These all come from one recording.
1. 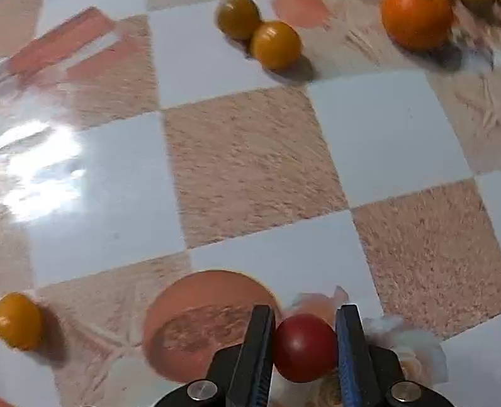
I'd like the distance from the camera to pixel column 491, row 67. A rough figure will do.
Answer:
roughly 18 cm
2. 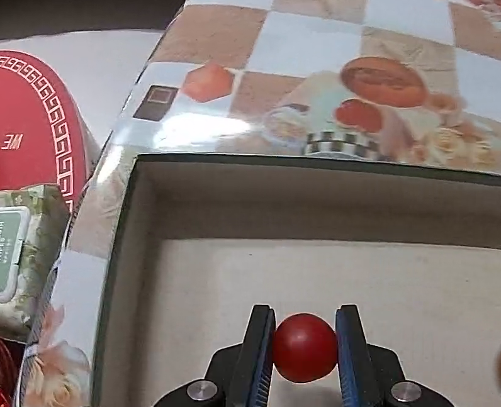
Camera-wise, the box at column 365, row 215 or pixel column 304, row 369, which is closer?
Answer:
pixel column 304, row 369
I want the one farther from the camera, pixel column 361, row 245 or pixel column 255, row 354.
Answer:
pixel column 361, row 245
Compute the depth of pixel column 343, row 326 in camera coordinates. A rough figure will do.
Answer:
roughly 10 cm
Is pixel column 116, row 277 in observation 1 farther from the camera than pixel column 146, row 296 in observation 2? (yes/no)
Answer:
no
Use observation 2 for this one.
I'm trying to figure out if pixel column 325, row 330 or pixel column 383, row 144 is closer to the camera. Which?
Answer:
pixel column 325, row 330
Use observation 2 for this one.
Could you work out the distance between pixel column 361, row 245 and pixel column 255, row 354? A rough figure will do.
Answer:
roughly 9 cm
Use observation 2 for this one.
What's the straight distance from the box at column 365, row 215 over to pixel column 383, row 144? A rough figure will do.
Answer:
roughly 5 cm
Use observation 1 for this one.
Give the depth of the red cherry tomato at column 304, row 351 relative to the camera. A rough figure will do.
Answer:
roughly 11 cm
